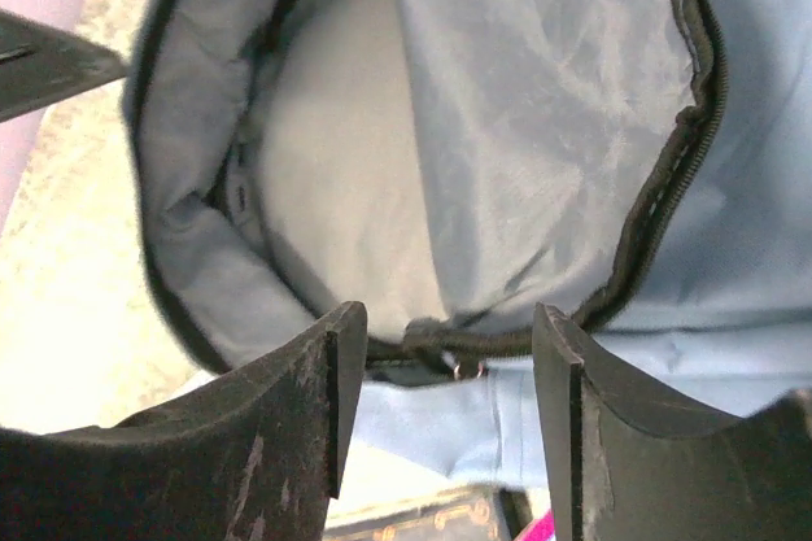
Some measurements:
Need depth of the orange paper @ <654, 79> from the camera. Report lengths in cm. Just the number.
not found
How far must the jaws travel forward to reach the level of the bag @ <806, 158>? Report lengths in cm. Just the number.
7
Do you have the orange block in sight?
no
